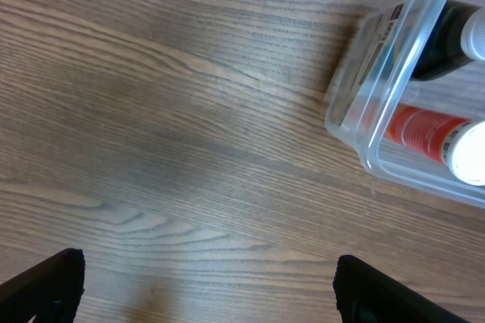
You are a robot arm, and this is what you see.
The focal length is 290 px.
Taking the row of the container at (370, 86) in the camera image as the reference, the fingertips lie below it.
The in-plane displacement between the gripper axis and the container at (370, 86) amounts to 0.11 metres to the right and 0.03 metres up.
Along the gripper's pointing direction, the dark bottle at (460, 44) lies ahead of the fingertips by 0.11 metres.
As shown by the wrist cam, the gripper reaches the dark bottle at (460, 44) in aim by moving up.
